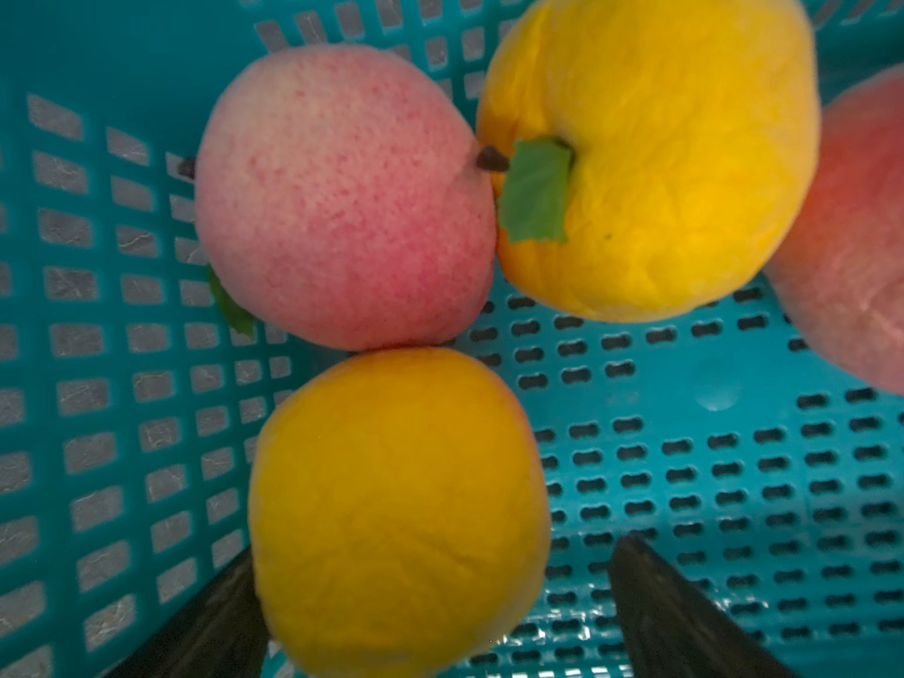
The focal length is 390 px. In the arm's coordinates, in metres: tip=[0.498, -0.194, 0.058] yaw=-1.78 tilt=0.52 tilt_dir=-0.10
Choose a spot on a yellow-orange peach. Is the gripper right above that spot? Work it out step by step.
Yellow-orange peach: at (396, 511)
Where the gripper would land: (444, 553)
Offset right in the picture ≈ -0.006 m
Offset up in the picture ≈ 0.019 m
Picture right, in the arm's axes = (cos(yaw), sin(yaw)) = (cos(-1.78), sin(-1.78)) = (-0.208, -0.978)
Picture up, in the arm's axes = (-sin(yaw), cos(yaw)) = (0.978, -0.208)
Move = offset right × picture right + offset up × picture up = -0.006 × (-0.208, -0.978) + 0.019 × (0.978, -0.208) = (0.020, 0.002) m
New position = tip + move = (0.498, -0.194) + (0.020, 0.002) = (0.518, -0.192) m
Length of the move = √(0.020² + 0.002²) = 0.02010 m
Lined up (within 0.02 m)? 0.02010 ≥ 0.02, so no
